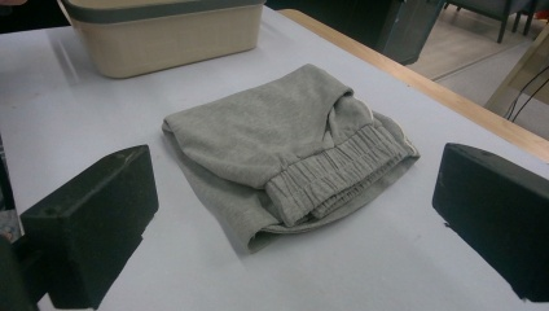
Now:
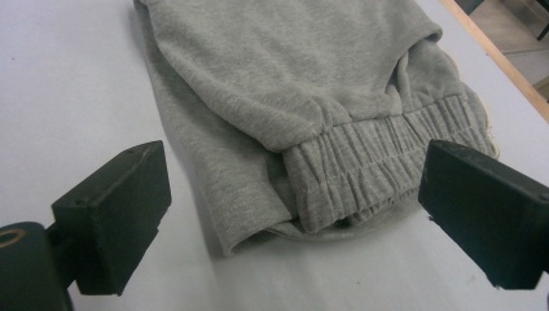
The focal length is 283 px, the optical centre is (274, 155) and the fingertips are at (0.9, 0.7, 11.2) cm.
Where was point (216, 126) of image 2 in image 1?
[226, 186]
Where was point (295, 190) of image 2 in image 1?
[276, 206]
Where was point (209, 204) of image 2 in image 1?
[230, 226]
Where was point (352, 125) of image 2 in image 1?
[301, 161]
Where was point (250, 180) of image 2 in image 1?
[249, 207]
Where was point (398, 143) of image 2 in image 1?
[334, 164]
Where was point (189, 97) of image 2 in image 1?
[207, 174]
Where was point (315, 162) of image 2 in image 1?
[281, 187]
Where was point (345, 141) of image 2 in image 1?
[297, 172]
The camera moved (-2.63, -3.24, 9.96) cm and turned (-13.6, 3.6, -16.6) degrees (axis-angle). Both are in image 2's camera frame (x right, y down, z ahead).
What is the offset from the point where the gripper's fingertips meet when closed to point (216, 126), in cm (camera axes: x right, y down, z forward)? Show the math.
Match in image 1: (226, 186)
Lens distortion: small
Corrected for the turn = (226, 186) rotated by (13.6, -3.6, 16.6) degrees = (210, 101)
Shift in y = 101 − 126 = -25 px
Pixels from centre = 101 − 155 = -54 px
Depth = (focal length × move down − pixels from centre × move ahead) ÷ shift = (283 × (-3.24) − (-54) × 9.96) ÷ (-25) = (-916.92 − (-537.84)) ÷ (-25) = -379.08 ÷ (-25) = 15.2 cm
Right of the camera = (x − centre x) × depth ÷ focal length = (216 − 274) × 15.2 ÷ 283 = -3.1 cm
Down from the camera = (y − centre y) × depth ÷ focal length = (126 − 155) × 15.2 ÷ 283 = -1.6 cm
Offset = (right, down, depth) − fingertips = (-3.1, -1.6, 15.2) − (0.9, 0.7, 11.2) = (-4.0, -2.3, 4.0) cm
Between the fingers? no
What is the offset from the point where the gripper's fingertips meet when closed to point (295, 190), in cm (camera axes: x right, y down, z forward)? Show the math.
Match in image 1: (276, 206)
Lens distortion: small
Corrected for the turn = (276, 206) rotated by (13.6, -3.6, 16.6) degrees = (254, 135)
Shift in y = 135 − 190 = -55 px
Pixels from centre = 135 − 155 = -20 px
Depth = (focal length × move down − pixels from centre × move ahead) ÷ shift = (283 × (-3.24) − (-20) × 9.96) ÷ (-55) = (-916.92 − (-199.2)) ÷ (-55) = -717.72 ÷ (-55) = 13.0 cm
Right of the camera = (x − centre x) × depth ÷ focal length = (295 − 274) × 13.0 ÷ 283 = 1.0 cm
Down from the camera = (y − centre y) × depth ÷ focal length = (190 − 155) × 13.0 ÷ 283 = 1.6 cm
Offset = (right, down, depth) − fingertips = (1.0, 1.6, 13.0) − (0.9, 0.7, 11.2) = (0.1, 0.9, 1.8) cm
Between the fingers? maybe
